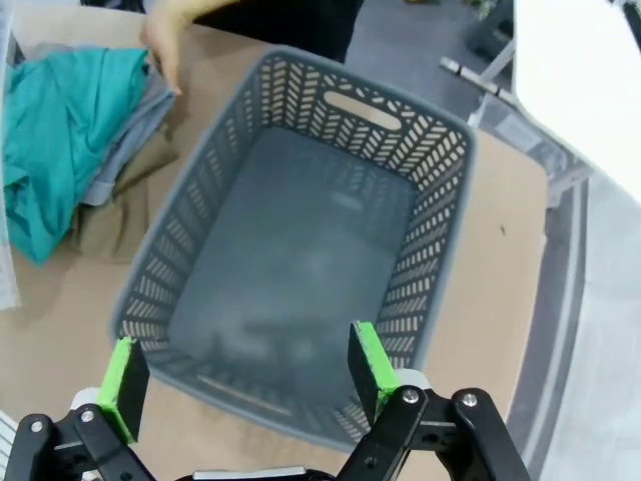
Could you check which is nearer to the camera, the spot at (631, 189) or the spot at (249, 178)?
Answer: The spot at (249, 178).
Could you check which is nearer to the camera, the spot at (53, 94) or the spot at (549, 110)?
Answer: The spot at (53, 94).
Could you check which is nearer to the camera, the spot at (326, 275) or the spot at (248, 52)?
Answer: The spot at (326, 275).
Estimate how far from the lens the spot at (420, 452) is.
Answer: Approx. 35.7cm.
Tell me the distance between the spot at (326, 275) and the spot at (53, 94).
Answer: Approx. 34.8cm.
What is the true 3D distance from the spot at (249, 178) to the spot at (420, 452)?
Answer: Approx. 37.2cm.
